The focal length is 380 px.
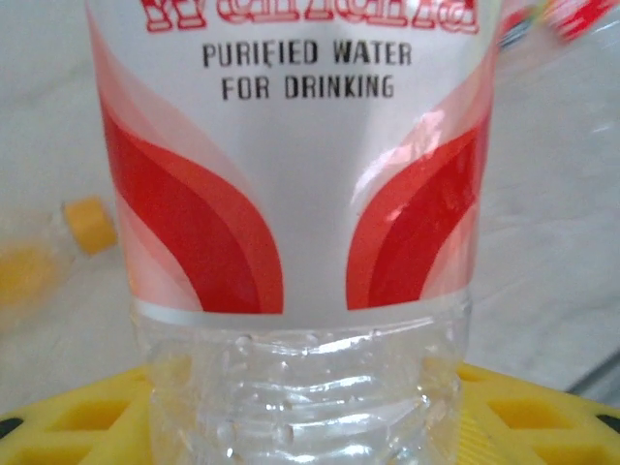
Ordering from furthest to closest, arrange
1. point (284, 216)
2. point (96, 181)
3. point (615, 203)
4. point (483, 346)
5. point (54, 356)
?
point (615, 203) → point (483, 346) → point (96, 181) → point (54, 356) → point (284, 216)

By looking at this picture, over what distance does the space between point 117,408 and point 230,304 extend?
0.032 m

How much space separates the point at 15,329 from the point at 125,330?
0.194 feet

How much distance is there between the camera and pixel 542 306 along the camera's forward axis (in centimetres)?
30.8

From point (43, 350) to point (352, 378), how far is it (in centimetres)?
23.0

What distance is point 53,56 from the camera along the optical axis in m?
0.256

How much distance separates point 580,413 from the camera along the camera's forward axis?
2.49 inches

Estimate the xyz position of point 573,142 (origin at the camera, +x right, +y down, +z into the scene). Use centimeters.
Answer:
(25.5, -8.6, 35.6)

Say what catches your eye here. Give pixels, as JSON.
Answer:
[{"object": "clear bottle", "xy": [300, 194]}]

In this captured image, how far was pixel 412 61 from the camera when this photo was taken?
0.056m

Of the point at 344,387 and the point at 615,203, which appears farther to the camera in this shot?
the point at 615,203

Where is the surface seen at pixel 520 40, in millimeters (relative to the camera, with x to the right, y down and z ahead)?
(211, -189, 367)

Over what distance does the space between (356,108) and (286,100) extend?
1.0cm

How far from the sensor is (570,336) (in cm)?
30.8

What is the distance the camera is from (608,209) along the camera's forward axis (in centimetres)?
34.9

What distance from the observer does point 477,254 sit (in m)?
0.302

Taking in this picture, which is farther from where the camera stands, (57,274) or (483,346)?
(483,346)

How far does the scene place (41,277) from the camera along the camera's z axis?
0.223 m
